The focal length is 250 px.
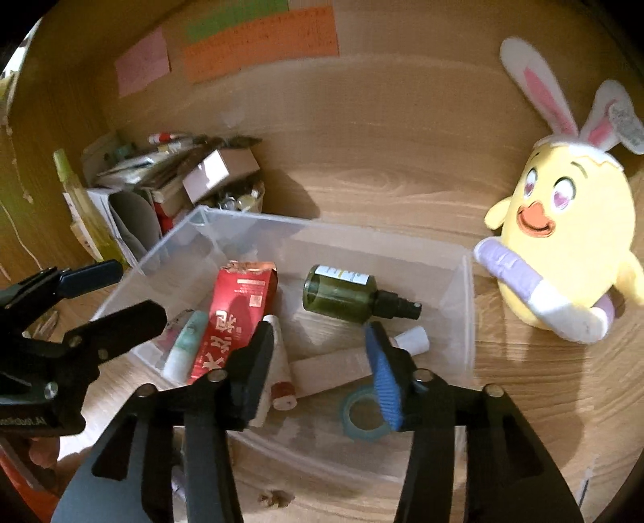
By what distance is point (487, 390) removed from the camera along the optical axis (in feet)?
0.209

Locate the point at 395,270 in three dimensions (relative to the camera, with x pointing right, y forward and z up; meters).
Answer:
(0.064, 0.199, -0.003)

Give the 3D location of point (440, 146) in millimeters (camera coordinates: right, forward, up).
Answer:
(134, 222, 131)

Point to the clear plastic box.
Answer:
(467,306)

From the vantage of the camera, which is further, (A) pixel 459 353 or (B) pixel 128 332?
(A) pixel 459 353

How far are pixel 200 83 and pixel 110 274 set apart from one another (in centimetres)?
26.8

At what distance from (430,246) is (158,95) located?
1.370 feet

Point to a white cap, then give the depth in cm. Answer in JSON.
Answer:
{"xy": [414, 340], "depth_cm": 16.9}

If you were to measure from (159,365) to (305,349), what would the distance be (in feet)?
0.479

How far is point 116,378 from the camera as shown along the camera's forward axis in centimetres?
17.8

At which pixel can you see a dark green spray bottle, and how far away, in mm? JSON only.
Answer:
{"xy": [346, 294], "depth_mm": 186}

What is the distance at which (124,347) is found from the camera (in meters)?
0.078

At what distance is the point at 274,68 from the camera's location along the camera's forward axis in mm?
210

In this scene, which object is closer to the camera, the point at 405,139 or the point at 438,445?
the point at 438,445

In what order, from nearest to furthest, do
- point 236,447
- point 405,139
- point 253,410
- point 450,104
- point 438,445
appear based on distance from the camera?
point 438,445
point 253,410
point 236,447
point 450,104
point 405,139

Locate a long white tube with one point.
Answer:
(278, 362)

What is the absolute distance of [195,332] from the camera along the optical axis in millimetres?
197

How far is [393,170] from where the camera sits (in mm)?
262

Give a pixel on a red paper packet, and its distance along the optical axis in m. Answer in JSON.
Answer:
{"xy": [238, 318], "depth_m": 0.204}

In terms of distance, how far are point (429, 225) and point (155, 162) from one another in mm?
339

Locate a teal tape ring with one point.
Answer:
(362, 414)

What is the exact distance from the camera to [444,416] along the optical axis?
0.054m

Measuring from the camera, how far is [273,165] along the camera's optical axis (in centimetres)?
30.3
